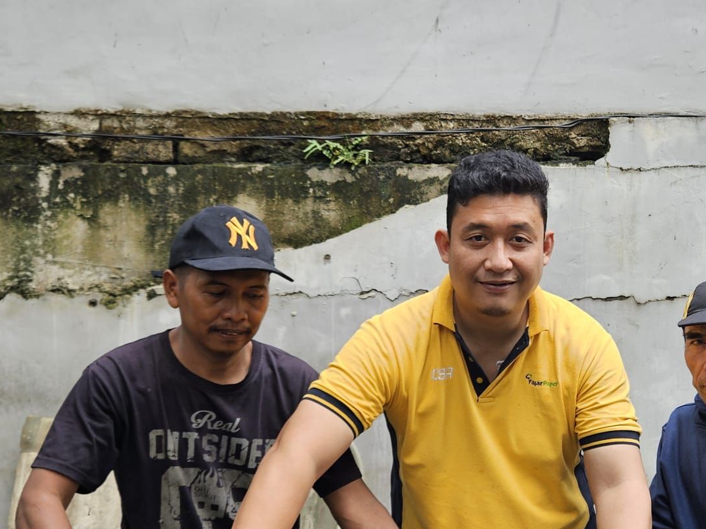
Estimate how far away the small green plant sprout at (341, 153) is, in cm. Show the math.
Edges: (303, 156), (372, 152)
Real span ≈ 34.9 cm
Span in the image = √((372 − 303)² + (156 − 152)²) = 69 px
Focal length ≈ 990 px
Depth = focal length × real span / span in the image = 990 × 34.9 / 69 = 500.7 cm
